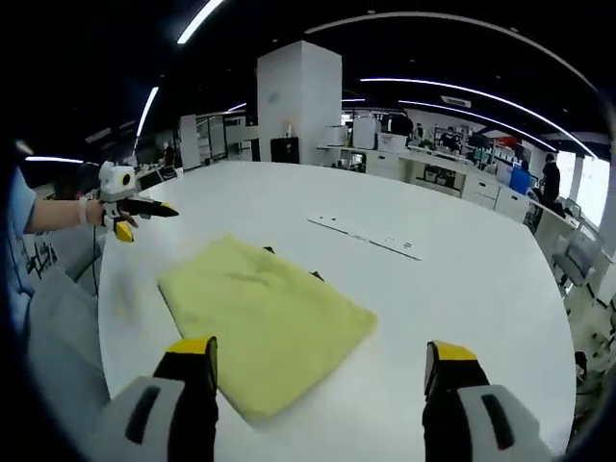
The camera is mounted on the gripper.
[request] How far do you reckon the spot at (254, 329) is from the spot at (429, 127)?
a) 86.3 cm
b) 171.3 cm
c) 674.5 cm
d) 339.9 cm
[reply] c
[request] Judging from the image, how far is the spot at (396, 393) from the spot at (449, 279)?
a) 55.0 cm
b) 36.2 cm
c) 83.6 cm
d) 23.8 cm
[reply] d
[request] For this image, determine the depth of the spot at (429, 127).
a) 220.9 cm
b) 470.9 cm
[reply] b
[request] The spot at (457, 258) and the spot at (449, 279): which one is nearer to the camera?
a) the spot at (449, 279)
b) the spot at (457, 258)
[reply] a
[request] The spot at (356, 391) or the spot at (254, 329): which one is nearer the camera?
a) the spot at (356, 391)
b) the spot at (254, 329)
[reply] a
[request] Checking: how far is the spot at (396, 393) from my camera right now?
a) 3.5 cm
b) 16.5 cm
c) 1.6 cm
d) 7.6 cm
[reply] b
